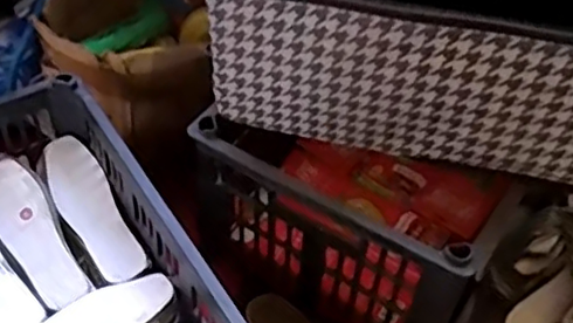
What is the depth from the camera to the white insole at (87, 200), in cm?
83.3
